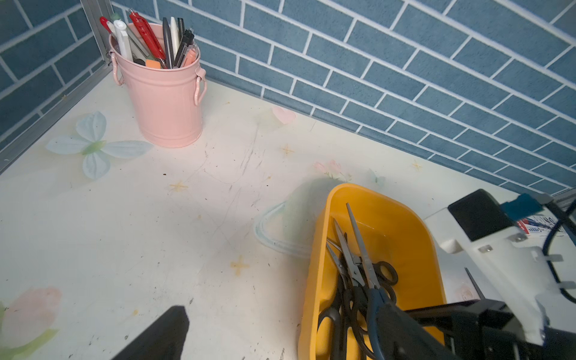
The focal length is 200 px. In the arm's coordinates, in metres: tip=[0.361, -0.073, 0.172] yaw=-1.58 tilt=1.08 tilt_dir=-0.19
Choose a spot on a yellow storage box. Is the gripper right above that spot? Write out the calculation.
Yellow storage box: pixel (313, 280)
Spot straight below the gripper: (237, 321)
Gap right in the picture: about 0.075 m
Gap up in the picture: about 0.035 m
Picture right, in the arm's axes = (cos(yaw), sin(yaw)) = (cos(-1.58), sin(-1.58)) = (-0.009, -1.000)
Picture up, in the arm's axes = (-sin(yaw), cos(yaw)) = (1.000, -0.009)
Move = gap right * picture right + gap up * picture up = 0.075 * (-0.009, -1.000) + 0.035 * (1.000, -0.009) = (0.034, -0.075) m
New position = tip + move = (0.361, -0.073) + (0.034, -0.075) = (0.395, -0.148) m
Distance to move = sqrt(0.034^2 + (-0.075)^2) = 0.082 m
Lined up (within 0.02 m)? 0.082 >= 0.02, so no
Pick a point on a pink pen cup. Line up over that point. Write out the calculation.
Pink pen cup: pixel (165, 103)
Spot straight below the gripper: (237, 321)
Gap right in the picture: about -0.127 m
Gap up in the picture: about 0.224 m
Picture right, in the arm's axes = (cos(yaw), sin(yaw)) = (cos(-1.58), sin(-1.58)) = (-0.009, -1.000)
Picture up, in the arm's axes = (-sin(yaw), cos(yaw)) = (1.000, -0.009)
Move = gap right * picture right + gap up * picture up = -0.127 * (-0.009, -1.000) + 0.224 * (1.000, -0.009) = (0.225, 0.125) m
New position = tip + move = (0.361, -0.073) + (0.225, 0.125) = (0.586, 0.052) m
Distance to move = sqrt(0.225^2 + 0.125^2) = 0.257 m
Lined up before the move (within 0.02 m)? 0.257 >= 0.02, so no
